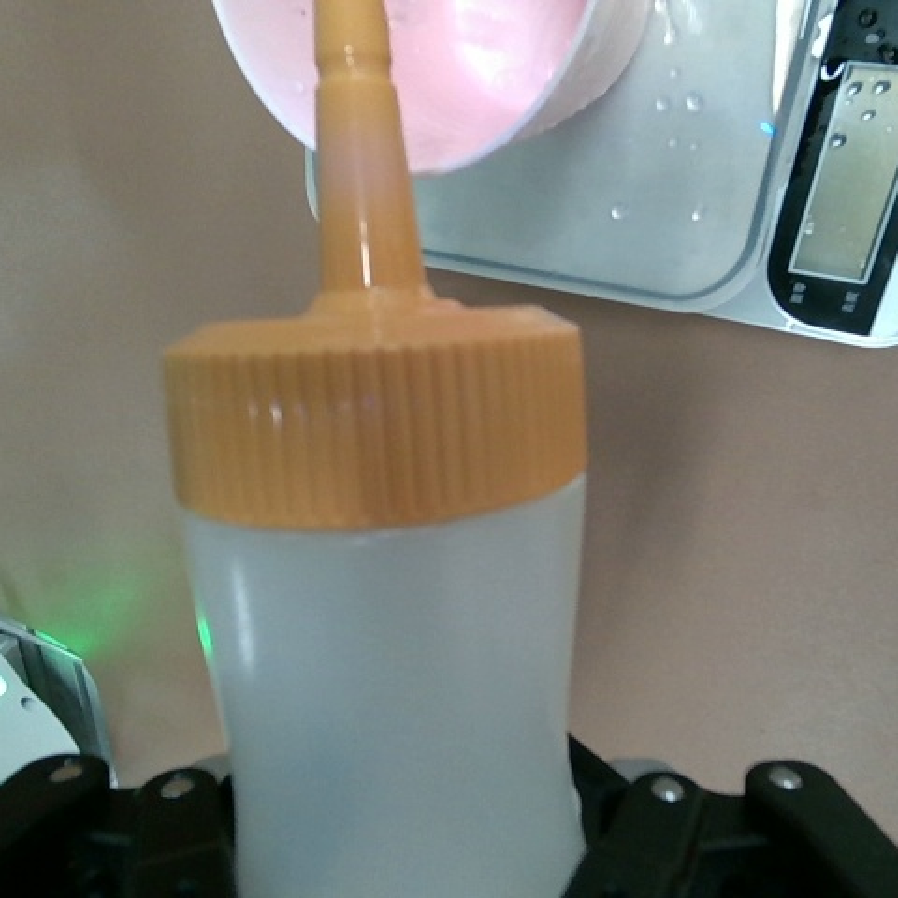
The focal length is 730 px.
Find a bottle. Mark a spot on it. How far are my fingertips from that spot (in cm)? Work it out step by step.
Where the fingertips would meet: pixel (450, 715), depth: about 16.4 cm
Bottle: pixel (378, 448), depth: about 6.9 cm
Forward = object depth - fingertip depth = 6.9 - 16.4 = -9.5 cm
Right of the fingertips: about -0.1 cm
Down from the fingertips: about -6.0 cm
Straight-line distance = sqrt(forward^2 + right^2 + down^2) = sqrt((-9.5)^2 + (-0.1)^2 + (-6.0)^2) = 11.2 cm
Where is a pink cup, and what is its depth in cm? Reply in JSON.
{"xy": [487, 70], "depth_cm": 18.3}
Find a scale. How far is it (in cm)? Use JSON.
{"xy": [790, 167], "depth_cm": 19.7}
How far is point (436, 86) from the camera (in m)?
0.17
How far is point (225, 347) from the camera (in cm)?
7.2
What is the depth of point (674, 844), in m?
0.10
